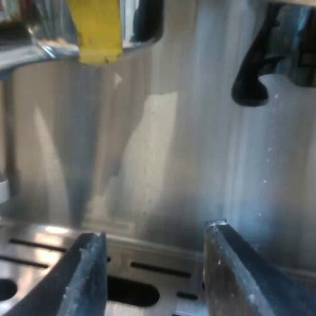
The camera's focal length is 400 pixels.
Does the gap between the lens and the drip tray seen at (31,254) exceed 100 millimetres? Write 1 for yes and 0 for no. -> 1
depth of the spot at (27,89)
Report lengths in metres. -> It's roughly 0.23 metres from the lens.
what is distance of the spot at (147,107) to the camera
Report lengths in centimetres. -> 22 centimetres from the camera.
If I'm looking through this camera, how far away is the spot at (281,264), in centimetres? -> Somewhere near 24 centimetres.
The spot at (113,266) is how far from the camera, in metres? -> That's 0.24 metres.
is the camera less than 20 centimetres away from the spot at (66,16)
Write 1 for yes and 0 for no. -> 1
